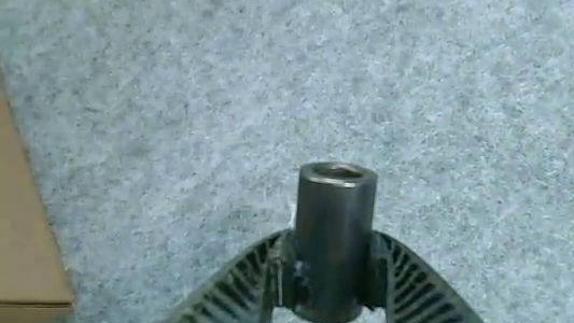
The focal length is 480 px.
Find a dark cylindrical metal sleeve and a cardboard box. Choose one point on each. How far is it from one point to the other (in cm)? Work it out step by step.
Dark cylindrical metal sleeve: pixel (336, 197), depth ≈ 11.5 cm
Cardboard box: pixel (35, 286), depth ≈ 19.6 cm
Offset across the image ≈ 13.2 cm
Depth offset = 19.6 - 11.5 = 8.1 cm
Distance = √(offset across the image² + depth offset²) = √(13.2² + 8.1²) = 15.5 cm
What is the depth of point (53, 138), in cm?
24.1
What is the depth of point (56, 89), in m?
0.250
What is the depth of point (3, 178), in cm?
21.4
